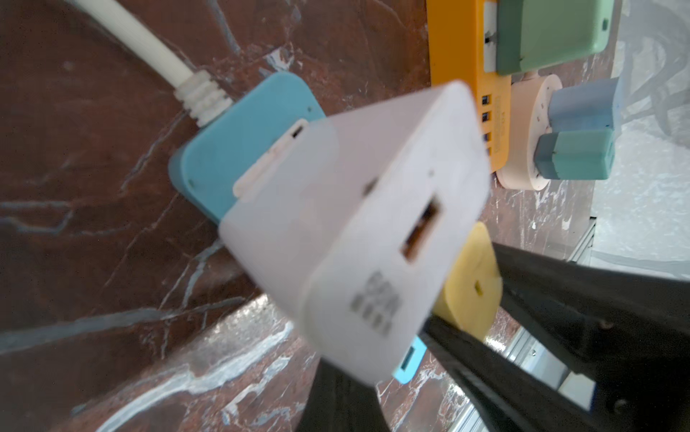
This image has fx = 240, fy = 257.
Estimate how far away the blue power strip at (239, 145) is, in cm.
7.2
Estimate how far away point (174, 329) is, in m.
0.095
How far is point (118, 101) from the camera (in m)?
0.076
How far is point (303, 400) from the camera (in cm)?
13.9
